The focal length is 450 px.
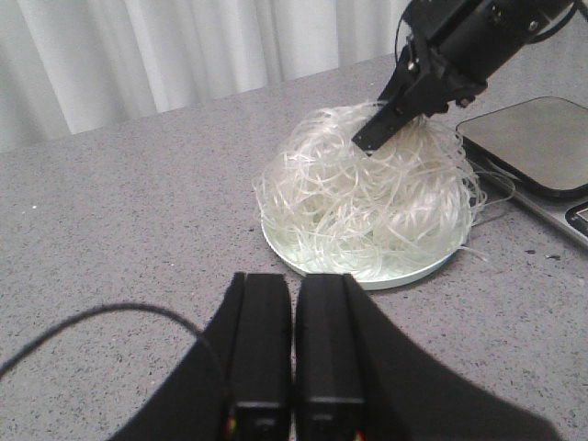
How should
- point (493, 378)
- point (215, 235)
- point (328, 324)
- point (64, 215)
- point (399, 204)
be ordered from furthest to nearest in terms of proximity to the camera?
point (64, 215), point (215, 235), point (399, 204), point (493, 378), point (328, 324)

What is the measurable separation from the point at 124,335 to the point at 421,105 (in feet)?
0.90

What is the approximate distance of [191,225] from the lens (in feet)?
1.47

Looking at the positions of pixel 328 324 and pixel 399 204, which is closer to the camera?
pixel 328 324

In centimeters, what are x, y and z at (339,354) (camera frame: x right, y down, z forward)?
(0.9, 2.9, 8.6)

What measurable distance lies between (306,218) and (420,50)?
146 millimetres

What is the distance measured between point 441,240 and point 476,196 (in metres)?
0.09

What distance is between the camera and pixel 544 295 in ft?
1.08

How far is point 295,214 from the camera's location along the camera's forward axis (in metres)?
0.36

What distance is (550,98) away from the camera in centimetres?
49.0

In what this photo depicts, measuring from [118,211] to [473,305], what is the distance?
0.36 metres

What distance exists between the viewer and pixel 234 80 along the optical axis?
2.348ft

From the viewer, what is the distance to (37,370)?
1.083 ft

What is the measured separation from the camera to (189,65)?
691 millimetres

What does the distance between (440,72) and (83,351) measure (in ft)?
1.05

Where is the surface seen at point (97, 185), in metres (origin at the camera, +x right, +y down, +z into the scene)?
(-0.232, -0.018, 0.533)

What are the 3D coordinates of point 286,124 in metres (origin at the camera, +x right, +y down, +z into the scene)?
(-0.012, -0.101, 0.604)

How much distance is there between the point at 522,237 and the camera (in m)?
0.38

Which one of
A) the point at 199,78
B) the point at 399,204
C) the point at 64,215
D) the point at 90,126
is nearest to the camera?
the point at 399,204

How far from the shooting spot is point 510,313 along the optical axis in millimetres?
321

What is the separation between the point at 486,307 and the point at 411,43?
0.19 metres

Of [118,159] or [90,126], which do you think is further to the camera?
[90,126]

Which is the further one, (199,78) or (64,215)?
(199,78)
